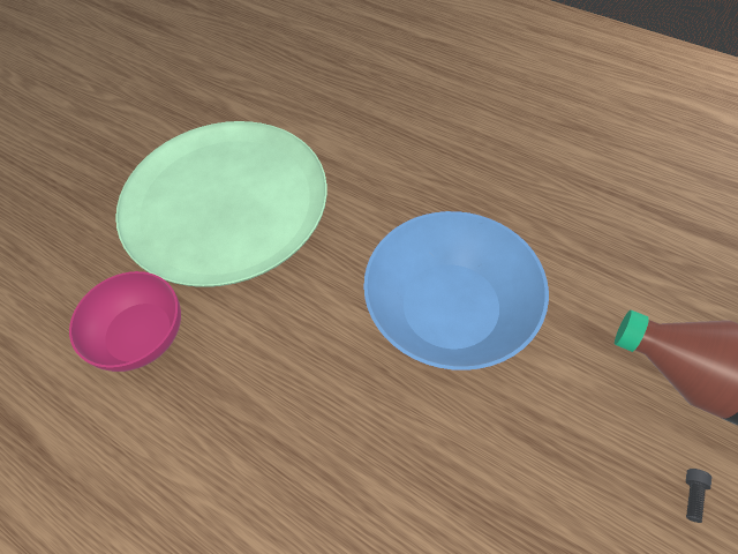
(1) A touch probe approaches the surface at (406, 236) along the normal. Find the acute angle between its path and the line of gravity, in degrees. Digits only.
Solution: 56
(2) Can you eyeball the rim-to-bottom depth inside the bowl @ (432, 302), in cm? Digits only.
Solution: 3.6
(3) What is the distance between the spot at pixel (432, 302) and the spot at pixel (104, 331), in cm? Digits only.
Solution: 28.7
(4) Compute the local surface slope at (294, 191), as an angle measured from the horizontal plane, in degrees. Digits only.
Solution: 0
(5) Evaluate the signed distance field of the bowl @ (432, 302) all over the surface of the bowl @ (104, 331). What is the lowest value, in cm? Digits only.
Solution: 15.5
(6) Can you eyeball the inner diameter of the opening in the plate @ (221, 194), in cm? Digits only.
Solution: 20.4
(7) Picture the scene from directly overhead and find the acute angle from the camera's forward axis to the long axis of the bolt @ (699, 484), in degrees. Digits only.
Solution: 27
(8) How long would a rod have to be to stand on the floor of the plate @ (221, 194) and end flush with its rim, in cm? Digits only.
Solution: 1.1
